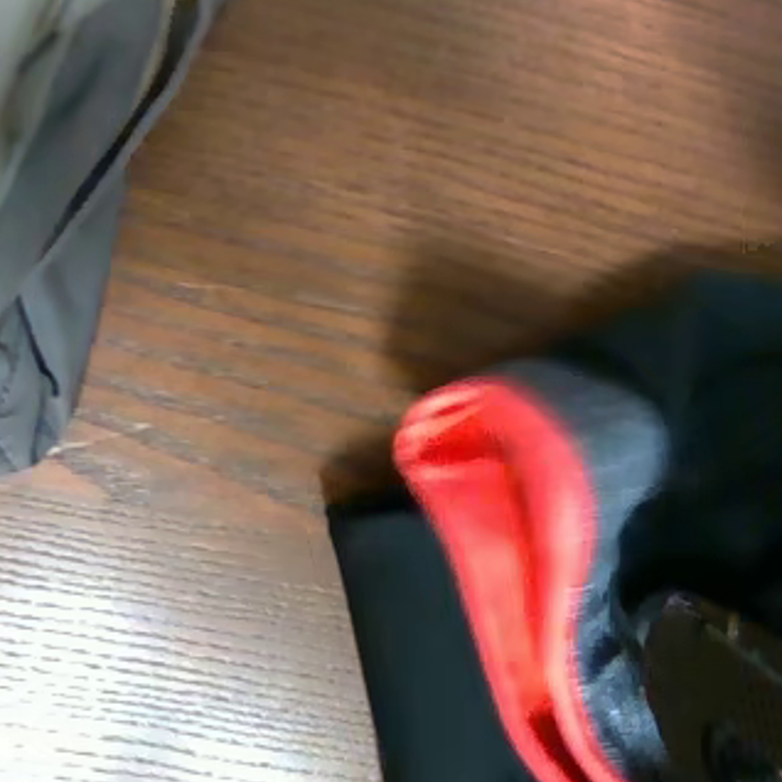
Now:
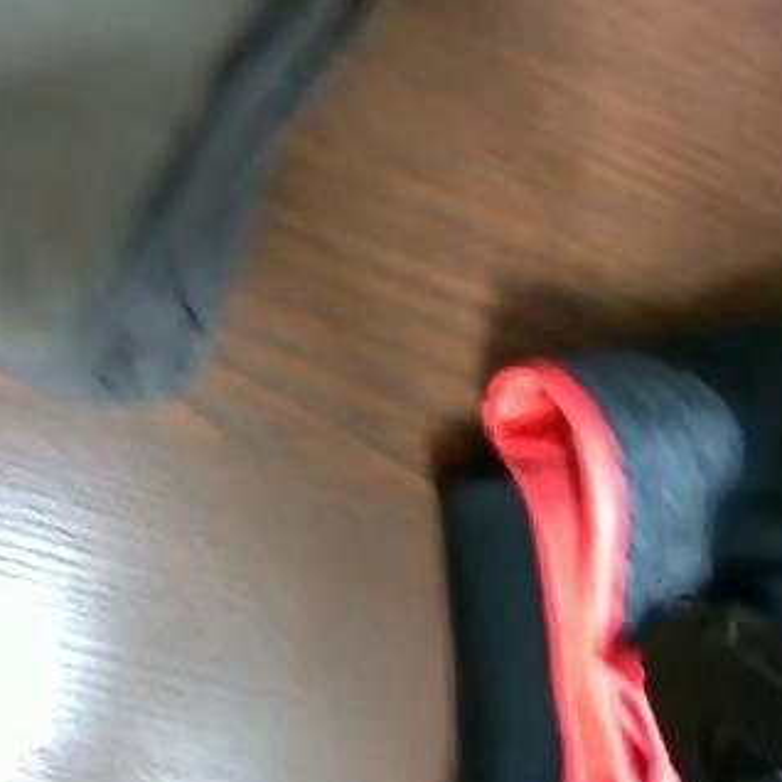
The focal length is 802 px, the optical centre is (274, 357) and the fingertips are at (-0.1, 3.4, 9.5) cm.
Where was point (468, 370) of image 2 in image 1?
[349, 403]
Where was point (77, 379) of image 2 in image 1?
out of view
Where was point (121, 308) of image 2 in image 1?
out of view
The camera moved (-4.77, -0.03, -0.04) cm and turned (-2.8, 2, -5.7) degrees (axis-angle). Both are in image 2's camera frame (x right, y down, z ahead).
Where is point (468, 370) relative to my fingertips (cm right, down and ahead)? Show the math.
Same point in image 1: (349, 403)
Lens distortion: small
Corrected for the turn = (349, 403) rotated by (2.8, -2, 5.7) degrees = (318, 370)
Disparity in x = 318 - 468 = -150 px
Pixels from centre = 318 - 274 = 44 px
Depth = (focal length * move right - pixels from centre * move ahead) / disparity = (802 * (-4.77) - 44 * (-0.04)) / (-150) = (-3825.54 - (-1.76)) / (-150) = -3823.78 / (-150) = 25.5 cm
Right of the camera = (x - centre x) * depth / focal length = (468 - 274) * 25.5 / 802 = 6.2 cm
Down from the camera = (y - centre y) * depth / focal length = (370 - 357) * 25.5 / 802 = 0.4 cm
From the fingertips = (right, down, depth) - fingertips = (6.2, 0.4, 25.5) - (-0.1, 3.4, 9.5) = (6.3, -3.0, 16.0) cm
Would closing now pinch that exact spot? no
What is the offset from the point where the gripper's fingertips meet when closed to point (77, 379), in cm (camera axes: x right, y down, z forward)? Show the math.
Same point in image 1: out of view, so can't triangulate
Depth: about 20.0 cm
Right of the camera = (x - centre x) * depth / focal length = (77 - 274) * 20.0 / 802 = -4.9 cm
Down from the camera = (y - centre y) * depth / focal length = (379 - 357) * 20.0 / 802 = 0.5 cm
From the fingertips = (right, down, depth) - fingertips = (-4.9, 0.5, 20.0) - (-0.1, 3.4, 9.5) = (-4.8, -2.9, 10.5) cm
Would closing now pinch that exact spot? no
